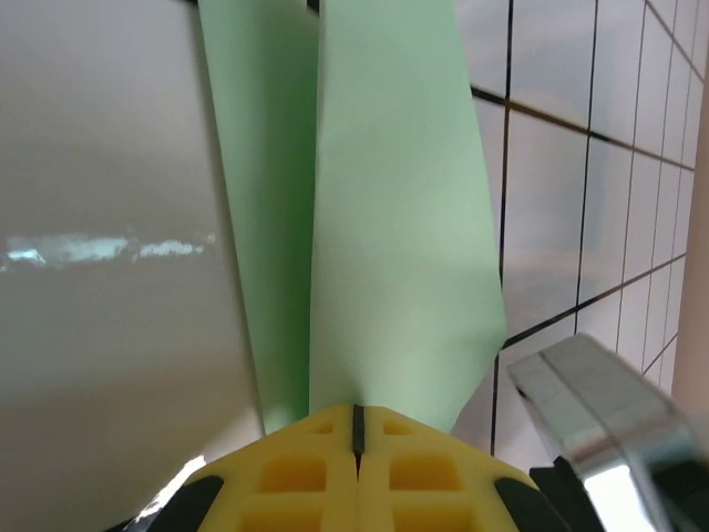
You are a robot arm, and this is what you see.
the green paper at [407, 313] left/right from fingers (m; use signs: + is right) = 0.01
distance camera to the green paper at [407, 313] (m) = 0.11
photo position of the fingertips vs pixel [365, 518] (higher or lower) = higher
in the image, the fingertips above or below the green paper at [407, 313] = below
